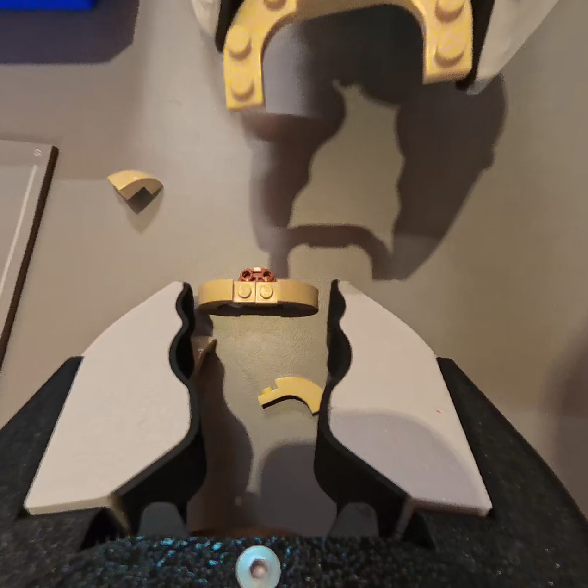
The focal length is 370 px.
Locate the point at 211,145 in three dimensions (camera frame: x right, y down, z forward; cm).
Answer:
(-3.7, -6.5, 16.6)

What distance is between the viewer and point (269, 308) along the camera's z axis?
0.15 m

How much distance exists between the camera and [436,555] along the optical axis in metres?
0.05

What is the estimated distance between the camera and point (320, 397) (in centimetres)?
13.3

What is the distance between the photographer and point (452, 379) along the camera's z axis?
0.09 m

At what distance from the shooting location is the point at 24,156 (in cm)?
15.9

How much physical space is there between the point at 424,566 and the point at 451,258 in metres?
0.13

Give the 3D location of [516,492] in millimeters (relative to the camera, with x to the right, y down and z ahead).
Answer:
(37, 34, 64)

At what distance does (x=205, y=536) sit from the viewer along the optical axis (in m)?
0.13

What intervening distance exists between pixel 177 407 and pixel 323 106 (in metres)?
0.15

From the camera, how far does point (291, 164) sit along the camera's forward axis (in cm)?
16.4

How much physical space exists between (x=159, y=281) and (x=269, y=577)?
0.12m

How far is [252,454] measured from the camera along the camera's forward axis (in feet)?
0.44

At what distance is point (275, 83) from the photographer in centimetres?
17.4

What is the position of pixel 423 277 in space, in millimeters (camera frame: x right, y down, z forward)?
(50, -6, 153)

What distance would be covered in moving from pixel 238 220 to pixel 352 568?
13.2cm
